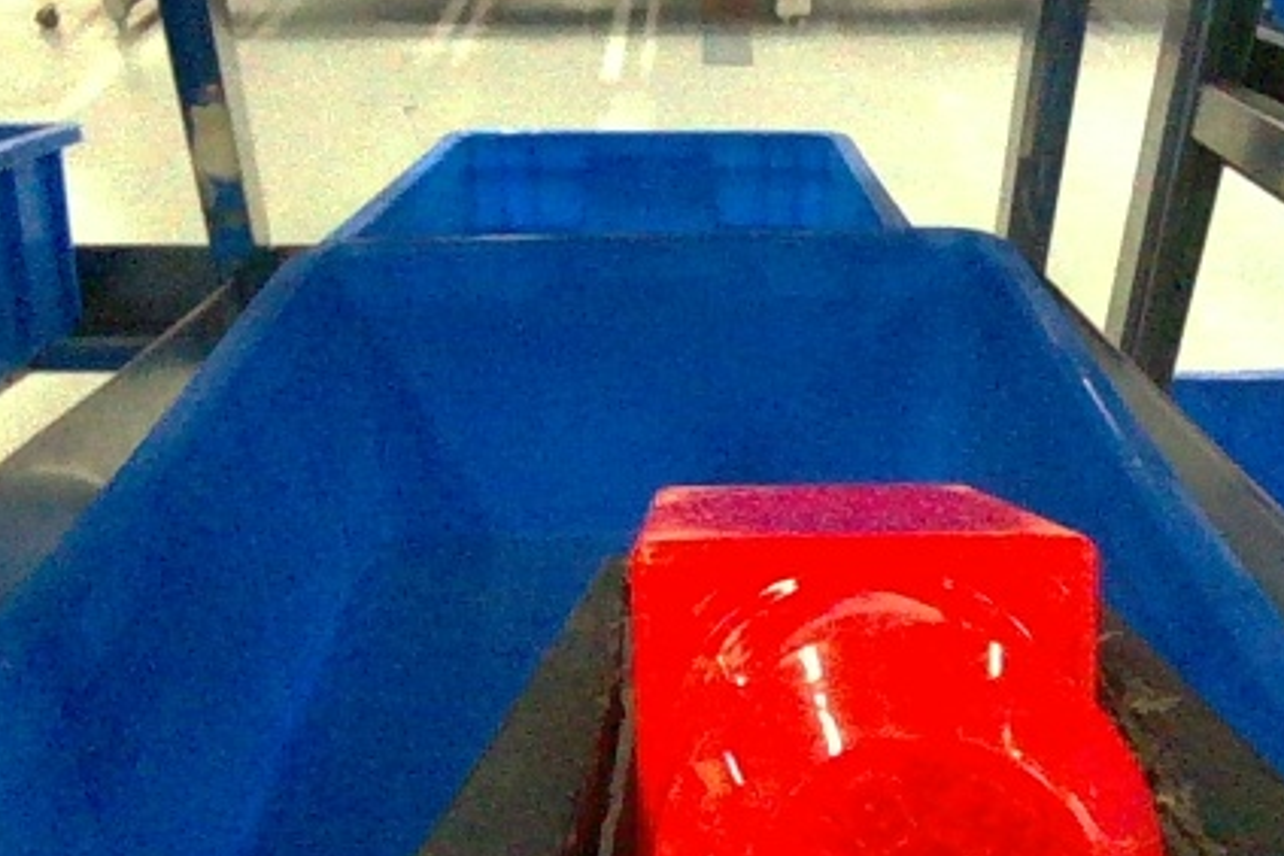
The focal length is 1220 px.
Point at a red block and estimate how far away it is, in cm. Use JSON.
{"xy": [900, 821], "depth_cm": 6.4}
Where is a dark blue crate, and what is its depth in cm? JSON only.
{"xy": [475, 183], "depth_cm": 100.2}
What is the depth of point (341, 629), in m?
0.549
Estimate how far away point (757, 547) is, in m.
0.077
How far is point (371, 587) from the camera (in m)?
0.581
